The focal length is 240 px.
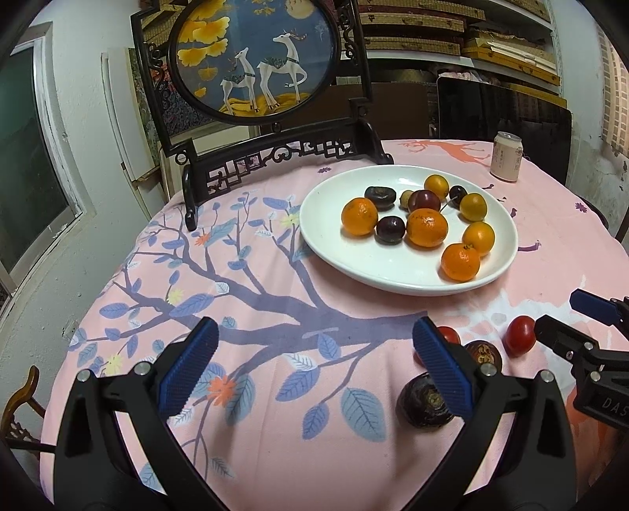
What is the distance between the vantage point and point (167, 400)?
56 millimetres

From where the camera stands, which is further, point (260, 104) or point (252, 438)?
point (260, 104)

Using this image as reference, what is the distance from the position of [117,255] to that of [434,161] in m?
1.351

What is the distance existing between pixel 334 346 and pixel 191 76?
429mm

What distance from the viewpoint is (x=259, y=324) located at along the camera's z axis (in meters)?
0.204

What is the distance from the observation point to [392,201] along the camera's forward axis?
0.964 feet

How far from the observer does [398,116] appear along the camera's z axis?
97.7 centimetres

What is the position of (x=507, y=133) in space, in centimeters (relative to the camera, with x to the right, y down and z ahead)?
(38.3, -22.9, 32.2)

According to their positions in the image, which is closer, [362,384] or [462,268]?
[362,384]

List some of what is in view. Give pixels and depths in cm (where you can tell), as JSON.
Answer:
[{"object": "white plate", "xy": [326, 204], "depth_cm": 30.8}, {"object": "tomato", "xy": [520, 336]}, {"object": "dark fruit", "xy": [423, 401], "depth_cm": 11.7}, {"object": "dark chair", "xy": [507, 110]}]

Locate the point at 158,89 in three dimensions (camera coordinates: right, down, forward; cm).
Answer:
(-26.0, -26.7, 27.3)

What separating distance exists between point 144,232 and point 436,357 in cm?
47.2

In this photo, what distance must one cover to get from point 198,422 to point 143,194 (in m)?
1.388

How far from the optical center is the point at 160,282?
10.61 inches

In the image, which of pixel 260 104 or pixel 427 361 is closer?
pixel 427 361

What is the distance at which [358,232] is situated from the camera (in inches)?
10.03

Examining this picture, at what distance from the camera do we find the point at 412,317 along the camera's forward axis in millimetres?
187

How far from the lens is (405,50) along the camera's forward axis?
784mm
